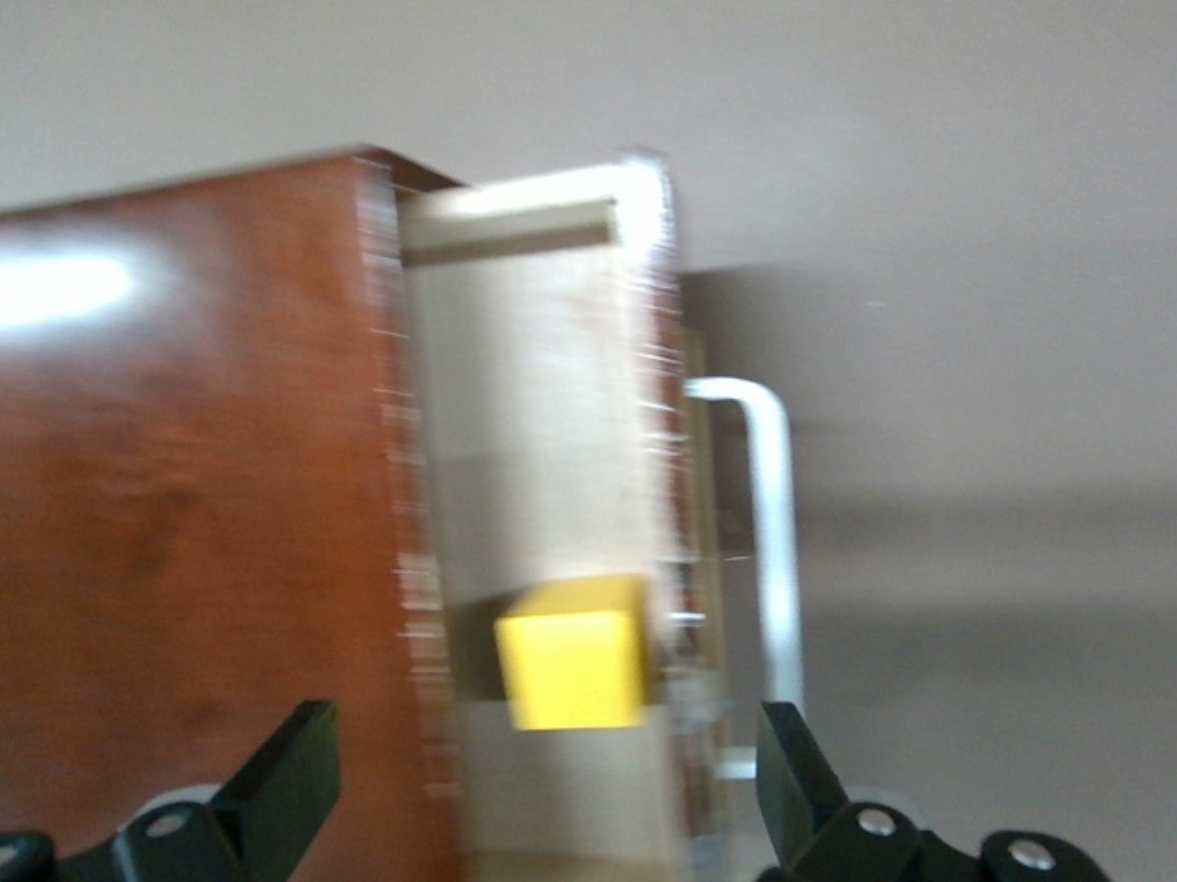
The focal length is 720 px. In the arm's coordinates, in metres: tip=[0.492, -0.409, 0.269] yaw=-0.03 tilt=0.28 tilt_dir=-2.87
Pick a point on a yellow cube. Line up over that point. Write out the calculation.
Yellow cube: pixel (571, 638)
Spot straight below the gripper: (659, 539)
Error right in the picture ≈ -0.029 m
Error up in the picture ≈ -0.032 m
Picture right, in the arm's axes = (cos(yaw), sin(yaw)) = (cos(-0.03), sin(-0.03)) = (1.000, -0.030)
Picture up, in the arm's axes = (-sin(yaw), cos(yaw)) = (0.030, 1.000)
Move = error right * picture right + error up * picture up = -0.029 * (1.000, -0.030) + (-0.032) * (0.030, 1.000) = (-0.030, -0.031) m
Goal = tip + move = (0.492, -0.409) + (-0.030, -0.031) = (0.462, -0.440) m
Length of the move = sqrt((-0.030)^2 + (-0.031)^2) = 0.043 m
Lined up already (within 0.02 m)? 0.043 >= 0.02, so no
